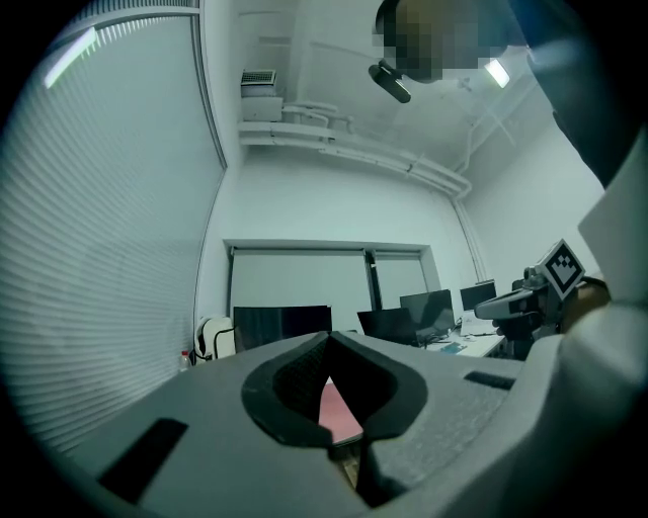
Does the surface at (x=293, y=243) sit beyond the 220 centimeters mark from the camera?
No

